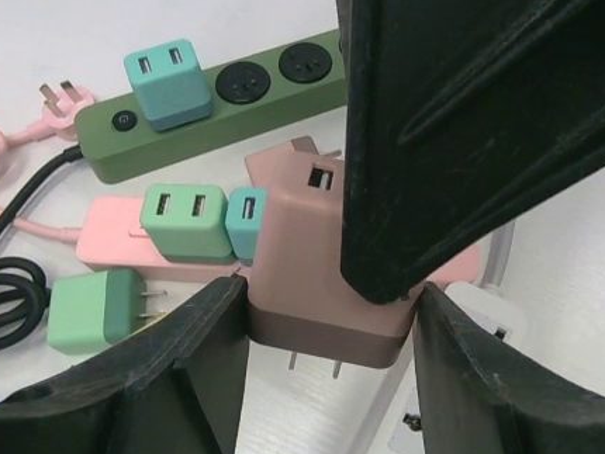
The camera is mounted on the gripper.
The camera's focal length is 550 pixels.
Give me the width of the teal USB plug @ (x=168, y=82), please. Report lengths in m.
I'd say 0.04 m.
